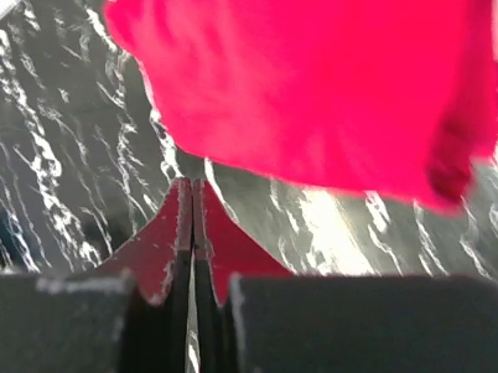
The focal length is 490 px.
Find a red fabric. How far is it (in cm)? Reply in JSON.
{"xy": [310, 41], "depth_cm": 23.4}
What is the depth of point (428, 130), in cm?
21.7
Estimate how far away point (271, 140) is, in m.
0.282
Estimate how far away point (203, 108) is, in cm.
30.7
